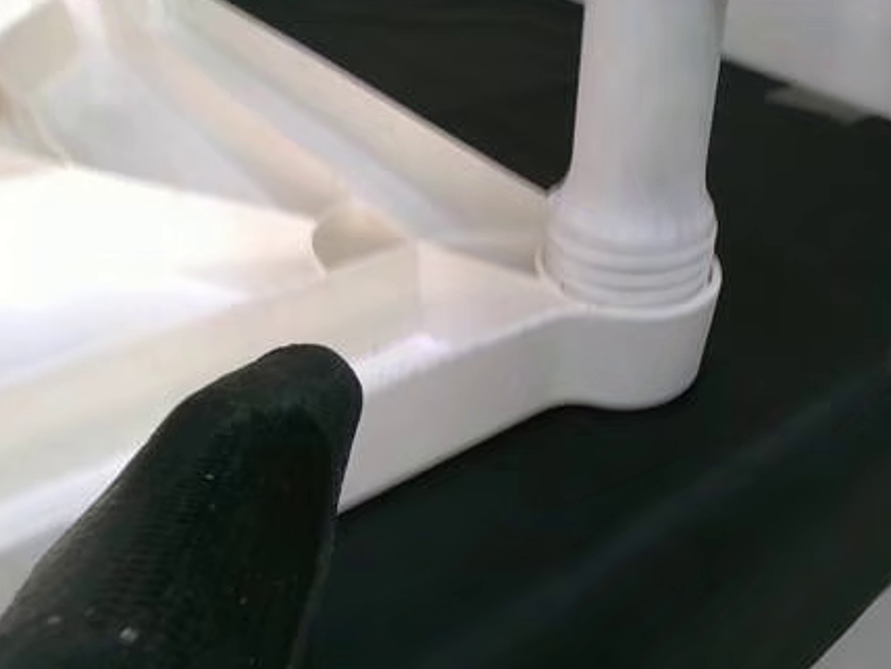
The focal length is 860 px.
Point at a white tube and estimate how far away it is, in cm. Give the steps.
Position in the image: (631, 238)
Opposite edges: (579, 94), (711, 106)
Apparent size = √((711 − 579)² + (106 − 94)²) = 133 px
True size ≈ 3.7 cm
Distance = focal length × true size ÷ apparent size = 860 × 3.7 ÷ 133 = 23.9 cm
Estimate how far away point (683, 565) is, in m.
0.23
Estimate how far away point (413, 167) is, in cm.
30.4
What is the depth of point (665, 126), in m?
0.23
